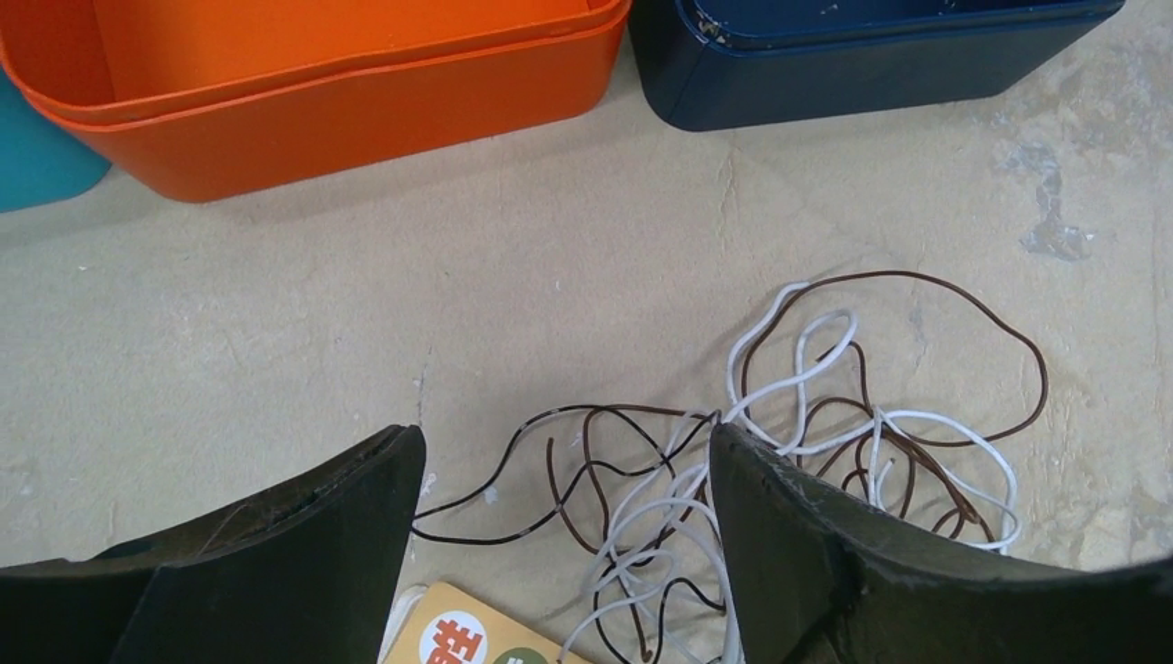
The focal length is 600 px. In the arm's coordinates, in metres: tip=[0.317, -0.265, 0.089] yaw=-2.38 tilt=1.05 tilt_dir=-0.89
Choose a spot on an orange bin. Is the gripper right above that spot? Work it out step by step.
Orange bin: pixel (234, 96)
Spot straight below the gripper: (546, 447)
Gap right in the picture ≈ -0.095 m
Gap up in the picture ≈ 0.097 m
Picture right, in the arm's axes = (cos(yaw), sin(yaw)) = (cos(-2.38), sin(-2.38)) = (-0.724, -0.690)
Picture up, in the arm's axes = (-sin(yaw), cos(yaw)) = (0.690, -0.724)
Move = gap right · picture right + gap up · picture up = -0.095 · (-0.724, -0.690) + 0.097 · (0.690, -0.724) = (0.136, -0.005) m
Target = tip + move = (0.317, -0.265) + (0.136, -0.005) = (0.453, -0.270) m
Length of the move = √(0.136² + (-0.005)²) = 0.136 m
Lined up (within 0.02 m)? 0.136 ≥ 0.02, so no
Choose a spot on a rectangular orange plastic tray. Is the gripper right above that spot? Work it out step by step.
Rectangular orange plastic tray: pixel (347, 118)
Spot straight below the gripper: (546, 447)
Gap right in the picture ≈ -0.070 m
Gap up in the picture ≈ 0.105 m
Picture right, in the arm's axes = (cos(yaw), sin(yaw)) = (cos(-2.38), sin(-2.38)) = (-0.724, -0.690)
Picture up, in the arm's axes = (-sin(yaw), cos(yaw)) = (0.690, -0.724)
Move = gap right · picture right + gap up · picture up = -0.070 · (-0.724, -0.690) + 0.105 · (0.690, -0.724) = (0.123, -0.028) m
Target = tip + move = (0.317, -0.265) + (0.123, -0.028) = (0.440, -0.293) m
Length of the move = √(0.123² + (-0.028)²) = 0.126 m
Lined up (within 0.02 m)? 0.126 ≥ 0.02, so no
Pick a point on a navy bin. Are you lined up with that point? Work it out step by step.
Navy bin: pixel (747, 61)
Spot straight below the gripper: (546, 447)
Gap right in the picture ≈ 0.063 m
Gap up in the picture ≈ 0.127 m
Picture right, in the arm's axes = (cos(yaw), sin(yaw)) = (cos(-2.38), sin(-2.38)) = (-0.724, -0.690)
Picture up, in the arm's axes = (-sin(yaw), cos(yaw)) = (0.690, -0.724)
Move = gap right · picture right + gap up · picture up = 0.063 · (-0.724, -0.690) + 0.127 · (0.690, -0.724) = (0.042, -0.135) m
Target = tip + move = (0.317, -0.265) + (0.042, -0.135) = (0.359, -0.400) m
Length of the move = √(0.042² + (-0.135)²) = 0.141 m
Lined up (within 0.02 m)? 0.141 ≥ 0.02, so no
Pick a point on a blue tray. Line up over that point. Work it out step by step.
Blue tray: pixel (50, 166)
Spot straight below the gripper: (546, 447)
Gap right in the picture ≈ -0.166 m
Gap up in the picture ≈ 0.089 m
Picture right, in the arm's axes = (cos(yaw), sin(yaw)) = (cos(-2.38), sin(-2.38)) = (-0.724, -0.690)
Picture up, in the arm's axes = (-sin(yaw), cos(yaw)) = (0.690, -0.724)
Move = gap right · picture right + gap up · picture up = -0.166 · (-0.724, -0.690) + 0.089 · (0.690, -0.724) = (0.182, 0.050) m
Target = tip + move = (0.317, -0.265) + (0.182, 0.050) = (0.499, -0.215) m
Length of the move = √(0.182² + 0.050²) = 0.189 m
Lined up to begin with (within 0.02 m)? 0.189 ≥ 0.02, so no
